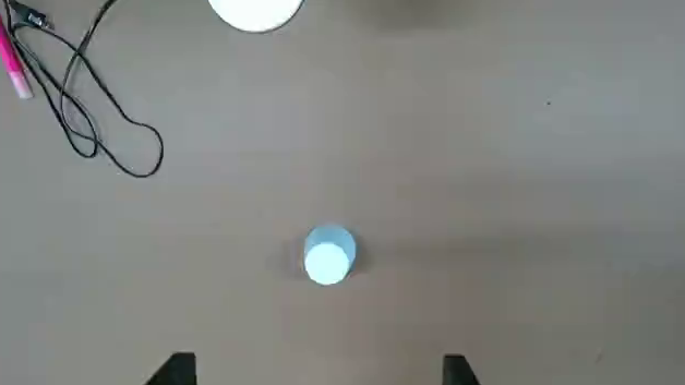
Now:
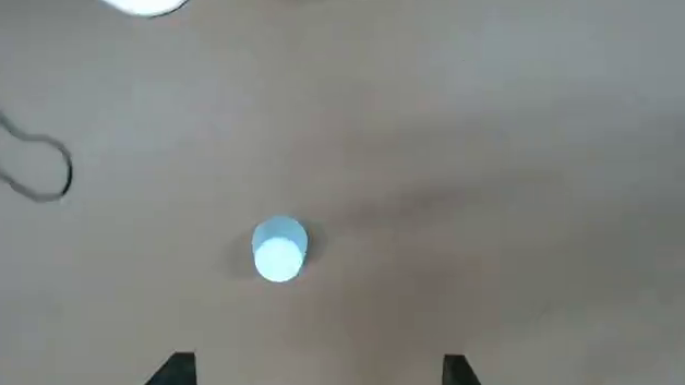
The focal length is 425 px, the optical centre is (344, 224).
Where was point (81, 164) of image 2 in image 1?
[170, 152]
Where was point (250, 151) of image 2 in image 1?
[318, 161]
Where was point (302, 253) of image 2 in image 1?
[350, 261]
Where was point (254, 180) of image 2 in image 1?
[317, 189]
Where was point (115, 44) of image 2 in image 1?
[219, 52]
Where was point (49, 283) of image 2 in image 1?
[124, 250]
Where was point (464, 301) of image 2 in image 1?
[499, 340]
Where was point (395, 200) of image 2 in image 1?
[445, 228]
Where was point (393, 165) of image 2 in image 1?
[448, 195]
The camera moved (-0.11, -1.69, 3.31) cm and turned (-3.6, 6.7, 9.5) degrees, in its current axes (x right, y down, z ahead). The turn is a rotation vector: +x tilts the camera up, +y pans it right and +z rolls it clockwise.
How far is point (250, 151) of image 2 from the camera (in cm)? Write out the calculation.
Match in image 1: (318, 161)
Lens distortion: small
Corrected for the turn = (318, 161) rotated by (3.6, -6.7, -9.5) degrees = (255, 142)
Disparity in y = 142 - 151 = -9 px, too small to triangulate
Depth ~ 56.1 cm
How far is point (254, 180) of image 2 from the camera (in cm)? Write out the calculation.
Match in image 1: (317, 189)
Lens distortion: small
Corrected for the turn = (317, 189) rotated by (3.6, -6.7, -9.5) degrees = (259, 171)
Disparity in y = 171 - 180 = -9 px, too small to triangulate
Depth ~ 57.0 cm
